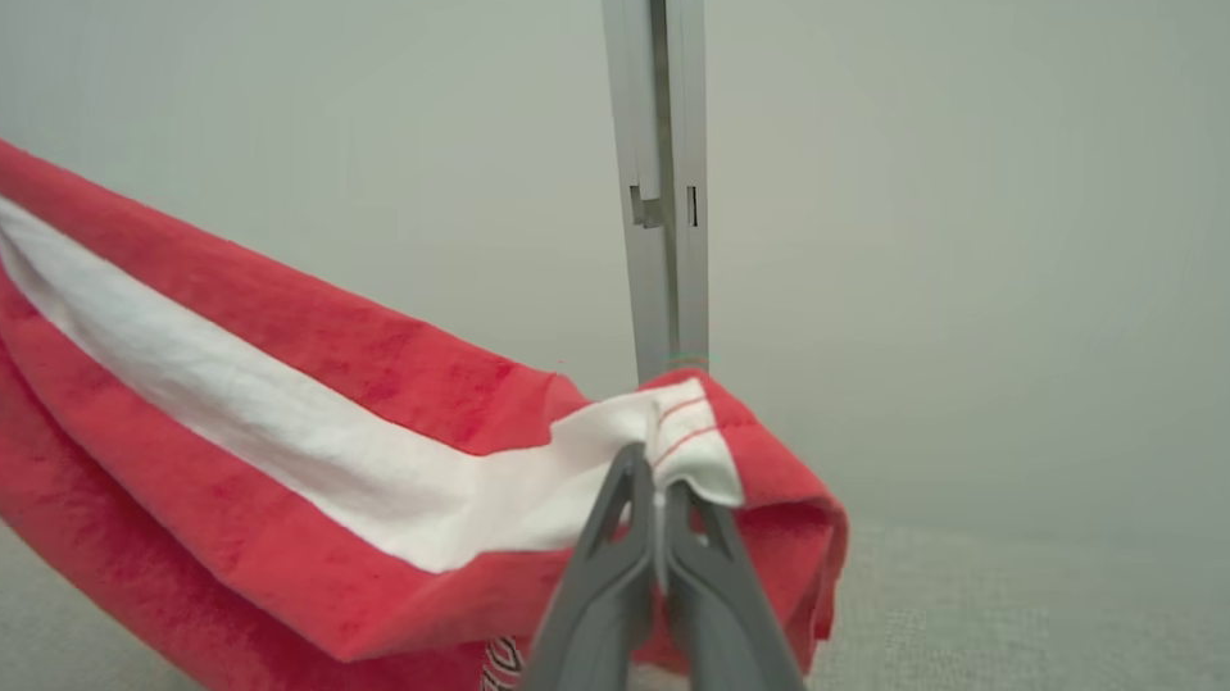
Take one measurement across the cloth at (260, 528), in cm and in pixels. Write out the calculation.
True span ≈ 11.9 cm
Endpoints: (205, 684), (345, 293)
Apparent span = √((345 − 205)² + (684 − 293)²) = 415 px
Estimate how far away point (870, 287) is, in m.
0.562
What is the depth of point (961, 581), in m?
0.307
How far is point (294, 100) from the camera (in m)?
0.658
